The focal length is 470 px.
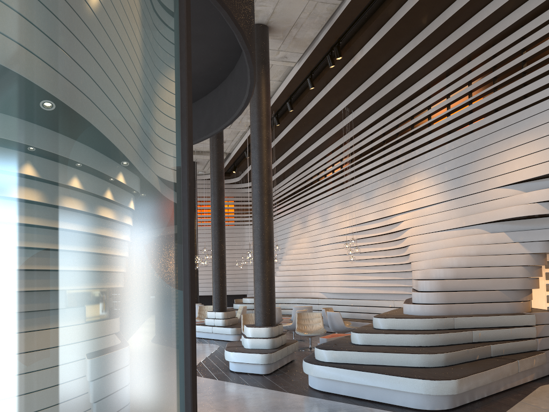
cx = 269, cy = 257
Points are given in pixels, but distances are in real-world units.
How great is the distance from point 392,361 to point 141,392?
5190mm

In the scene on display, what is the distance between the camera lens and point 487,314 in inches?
277

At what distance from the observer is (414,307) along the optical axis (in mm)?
7183

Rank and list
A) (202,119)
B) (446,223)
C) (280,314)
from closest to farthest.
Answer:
(202,119)
(446,223)
(280,314)

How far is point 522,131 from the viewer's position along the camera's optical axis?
7.03m

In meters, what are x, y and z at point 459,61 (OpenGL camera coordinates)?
(3.33, 3.42, -8.28)

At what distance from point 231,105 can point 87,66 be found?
174 cm

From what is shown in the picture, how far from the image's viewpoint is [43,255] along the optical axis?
1.02 metres

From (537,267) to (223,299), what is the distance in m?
7.43

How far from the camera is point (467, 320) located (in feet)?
22.1

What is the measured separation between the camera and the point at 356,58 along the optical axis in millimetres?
9376

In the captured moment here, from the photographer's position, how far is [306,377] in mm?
7204

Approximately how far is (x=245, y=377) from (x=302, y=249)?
8.78m

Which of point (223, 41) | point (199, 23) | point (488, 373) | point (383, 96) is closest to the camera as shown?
point (199, 23)

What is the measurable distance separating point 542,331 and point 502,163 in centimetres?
264

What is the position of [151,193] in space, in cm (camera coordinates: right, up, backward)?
(-31, 17, -125)

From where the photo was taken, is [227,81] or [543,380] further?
[543,380]

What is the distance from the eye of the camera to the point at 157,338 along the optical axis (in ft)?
4.08

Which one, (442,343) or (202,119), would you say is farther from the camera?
(442,343)

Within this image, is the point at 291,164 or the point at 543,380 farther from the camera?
the point at 291,164

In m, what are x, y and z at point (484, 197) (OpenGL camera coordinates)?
(3.56, 0.99, -7.81)

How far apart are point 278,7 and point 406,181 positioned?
4.33 meters

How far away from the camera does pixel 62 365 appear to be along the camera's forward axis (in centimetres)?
104
